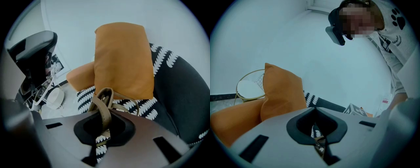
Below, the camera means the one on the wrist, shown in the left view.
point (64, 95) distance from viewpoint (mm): 1031
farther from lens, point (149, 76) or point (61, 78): point (61, 78)
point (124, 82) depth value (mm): 236
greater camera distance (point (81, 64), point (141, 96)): point (81, 64)
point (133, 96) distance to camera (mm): 260
